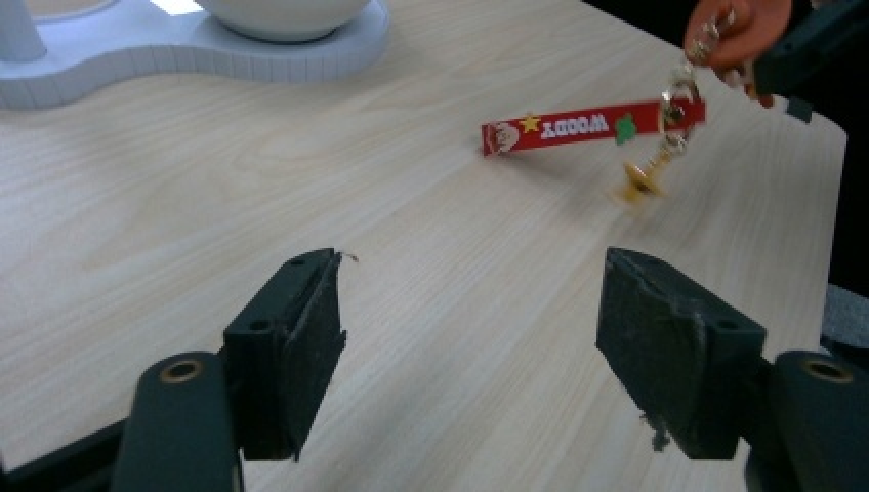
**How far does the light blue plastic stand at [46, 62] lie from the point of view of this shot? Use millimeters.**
210 mm

